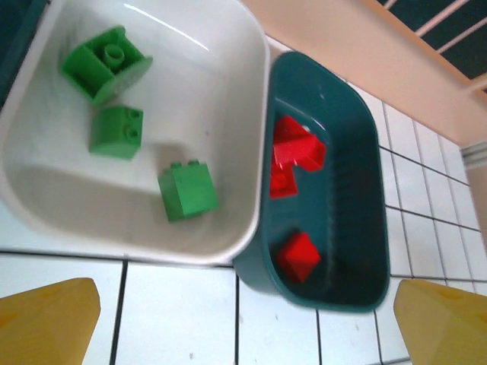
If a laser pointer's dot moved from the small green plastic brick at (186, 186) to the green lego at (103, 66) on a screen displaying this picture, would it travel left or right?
left
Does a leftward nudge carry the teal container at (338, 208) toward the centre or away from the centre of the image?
toward the centre
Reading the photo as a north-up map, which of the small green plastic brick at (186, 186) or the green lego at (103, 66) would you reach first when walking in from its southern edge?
the small green plastic brick
